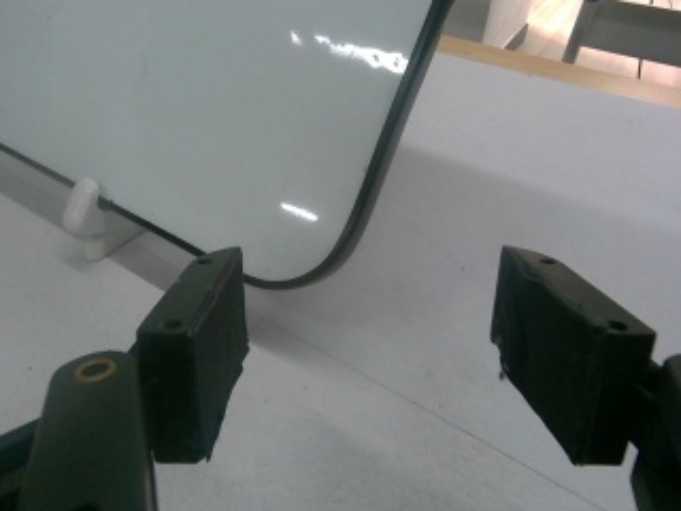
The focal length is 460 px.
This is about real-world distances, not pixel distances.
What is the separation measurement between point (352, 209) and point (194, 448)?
0.301 feet

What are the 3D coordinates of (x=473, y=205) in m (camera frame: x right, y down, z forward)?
(0.069, -0.026, 0.242)

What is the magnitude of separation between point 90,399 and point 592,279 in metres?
0.207

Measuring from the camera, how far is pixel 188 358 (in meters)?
0.069

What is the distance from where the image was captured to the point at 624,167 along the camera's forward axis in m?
0.271

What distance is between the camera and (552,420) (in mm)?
82

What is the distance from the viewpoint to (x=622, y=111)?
317mm

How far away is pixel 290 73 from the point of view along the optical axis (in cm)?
15.6

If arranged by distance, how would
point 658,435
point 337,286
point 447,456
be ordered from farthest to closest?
point 337,286 > point 447,456 > point 658,435

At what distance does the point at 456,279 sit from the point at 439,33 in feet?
0.335

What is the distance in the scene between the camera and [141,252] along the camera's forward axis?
208mm

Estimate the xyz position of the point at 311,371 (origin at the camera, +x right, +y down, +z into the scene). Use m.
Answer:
(-0.011, 0.042, 0.168)

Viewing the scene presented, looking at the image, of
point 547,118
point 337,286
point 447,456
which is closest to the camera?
point 447,456

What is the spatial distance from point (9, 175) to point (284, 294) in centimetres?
17.6

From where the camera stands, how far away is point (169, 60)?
0.176 metres

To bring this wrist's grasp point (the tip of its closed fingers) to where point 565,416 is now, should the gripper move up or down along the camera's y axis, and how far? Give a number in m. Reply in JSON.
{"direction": "down", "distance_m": 0.021}

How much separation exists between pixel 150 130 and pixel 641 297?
0.708 feet

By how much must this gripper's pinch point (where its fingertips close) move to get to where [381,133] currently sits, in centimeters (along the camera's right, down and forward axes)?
(0.7, -4.4, 3.2)

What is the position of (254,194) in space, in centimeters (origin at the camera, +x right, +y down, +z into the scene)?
(-3.0, -2.1, 16.1)

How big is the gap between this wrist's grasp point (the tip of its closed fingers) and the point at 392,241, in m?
0.110

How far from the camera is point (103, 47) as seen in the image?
0.623ft

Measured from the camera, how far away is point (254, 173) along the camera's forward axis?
161 millimetres

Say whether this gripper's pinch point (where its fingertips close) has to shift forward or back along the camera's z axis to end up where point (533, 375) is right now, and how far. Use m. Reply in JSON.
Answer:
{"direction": "back", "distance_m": 0.025}

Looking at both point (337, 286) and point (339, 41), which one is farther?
point (337, 286)

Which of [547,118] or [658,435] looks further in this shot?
[547,118]

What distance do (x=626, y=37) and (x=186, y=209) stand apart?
1.562 metres

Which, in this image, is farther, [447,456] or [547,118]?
[547,118]
